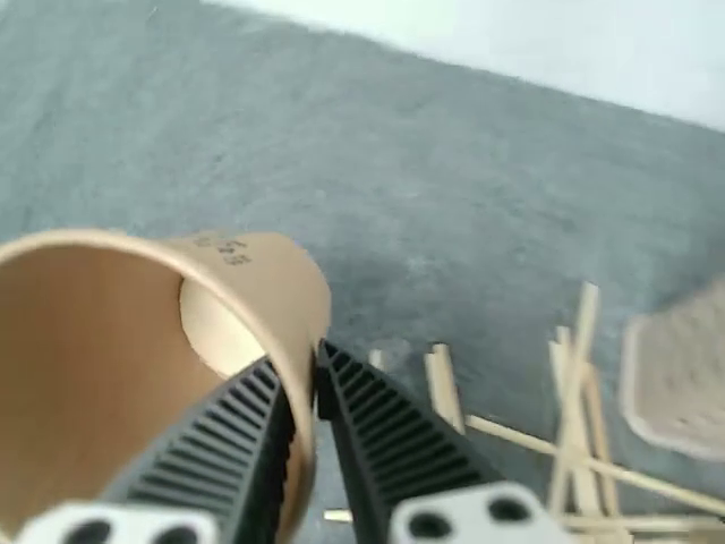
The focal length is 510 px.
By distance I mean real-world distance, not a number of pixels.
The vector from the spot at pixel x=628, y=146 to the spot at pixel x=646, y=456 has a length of 7 in.
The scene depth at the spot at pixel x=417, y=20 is 14 in.
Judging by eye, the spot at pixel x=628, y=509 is 9 in from the camera.
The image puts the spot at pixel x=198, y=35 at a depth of 14 in.
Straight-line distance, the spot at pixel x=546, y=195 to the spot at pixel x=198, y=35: 10 in.
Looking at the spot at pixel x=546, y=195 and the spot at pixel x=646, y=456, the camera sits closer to the spot at pixel x=646, y=456.
